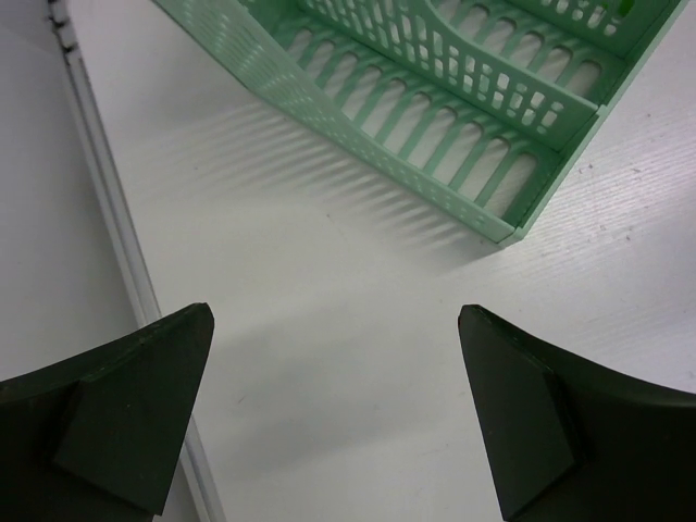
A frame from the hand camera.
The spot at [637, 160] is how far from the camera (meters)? 0.299
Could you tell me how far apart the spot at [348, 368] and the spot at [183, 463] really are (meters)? 0.182
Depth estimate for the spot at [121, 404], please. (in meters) 0.092
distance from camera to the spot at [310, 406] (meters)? 0.348
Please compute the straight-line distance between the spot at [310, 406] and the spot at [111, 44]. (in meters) 0.386
